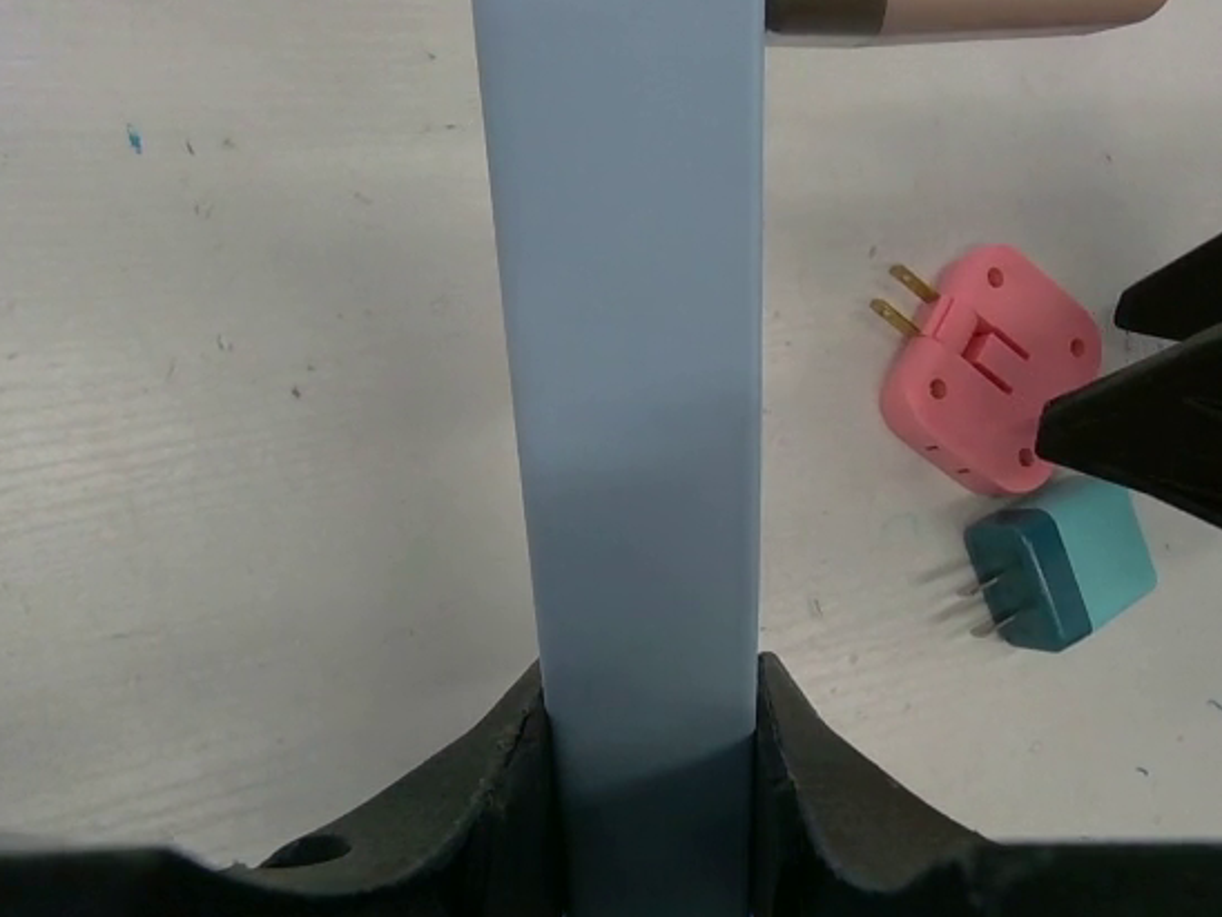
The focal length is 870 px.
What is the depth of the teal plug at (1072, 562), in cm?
25.7
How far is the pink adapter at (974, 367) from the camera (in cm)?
26.6
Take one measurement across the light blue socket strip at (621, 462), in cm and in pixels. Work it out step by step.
Actual size ≈ 2.5 cm
Endpoints: (522, 462), (757, 462)
Size in pixels = 757 − 522 = 235 px
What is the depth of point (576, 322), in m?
0.09
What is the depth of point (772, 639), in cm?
24.2
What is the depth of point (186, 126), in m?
0.19
